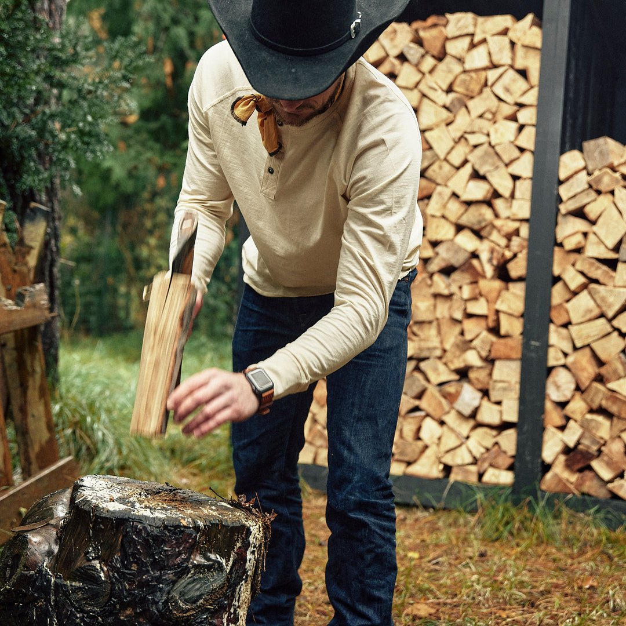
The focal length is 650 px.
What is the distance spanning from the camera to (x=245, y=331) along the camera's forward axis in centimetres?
210

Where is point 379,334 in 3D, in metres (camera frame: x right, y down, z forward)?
(0.18, 0.06, 1.79)

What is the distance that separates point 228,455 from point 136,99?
4.09 metres

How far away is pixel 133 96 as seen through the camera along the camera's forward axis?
6176 mm

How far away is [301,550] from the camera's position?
2.19 metres

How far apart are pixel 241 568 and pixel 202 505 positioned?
17 cm

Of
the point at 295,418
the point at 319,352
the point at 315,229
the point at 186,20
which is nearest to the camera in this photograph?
the point at 319,352

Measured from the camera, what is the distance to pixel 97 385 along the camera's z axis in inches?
153

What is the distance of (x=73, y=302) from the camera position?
6.71 m

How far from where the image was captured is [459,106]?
3.20 m

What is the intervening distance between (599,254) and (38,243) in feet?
8.12

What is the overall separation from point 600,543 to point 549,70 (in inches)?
83.7

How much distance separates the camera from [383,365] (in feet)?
5.99

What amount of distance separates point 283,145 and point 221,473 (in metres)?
2.29

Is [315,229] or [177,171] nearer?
[315,229]

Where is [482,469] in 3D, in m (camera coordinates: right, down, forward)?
(0.83, 0.77, 3.21)

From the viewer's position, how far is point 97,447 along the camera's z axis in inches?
123

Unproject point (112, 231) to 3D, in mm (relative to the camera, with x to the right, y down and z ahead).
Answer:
(-2165, -880, 7059)

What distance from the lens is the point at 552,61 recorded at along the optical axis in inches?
117

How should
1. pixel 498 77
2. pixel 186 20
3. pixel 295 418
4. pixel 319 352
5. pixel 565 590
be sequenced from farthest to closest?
pixel 186 20 → pixel 498 77 → pixel 565 590 → pixel 295 418 → pixel 319 352

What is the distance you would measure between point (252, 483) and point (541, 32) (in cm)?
242

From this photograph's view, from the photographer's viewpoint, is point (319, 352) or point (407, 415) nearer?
point (319, 352)

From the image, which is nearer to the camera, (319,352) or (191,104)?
(319,352)
